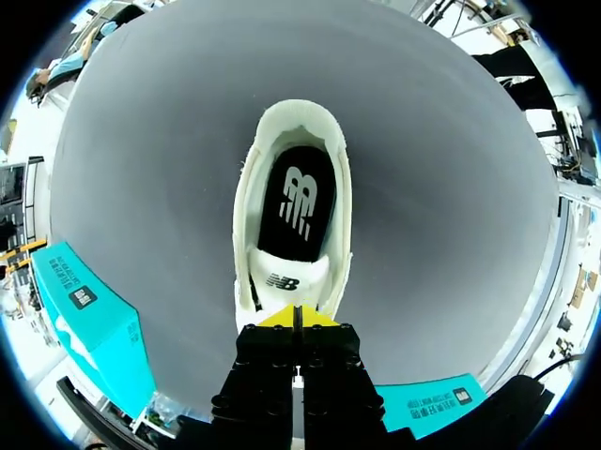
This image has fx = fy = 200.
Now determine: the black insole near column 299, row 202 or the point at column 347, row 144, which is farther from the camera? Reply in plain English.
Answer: The farther one is the point at column 347, row 144.
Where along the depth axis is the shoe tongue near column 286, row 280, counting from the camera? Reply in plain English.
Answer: Somewhere near 11.7 cm.
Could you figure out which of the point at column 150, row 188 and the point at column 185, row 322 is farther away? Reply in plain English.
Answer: The point at column 185, row 322 sits farther back.
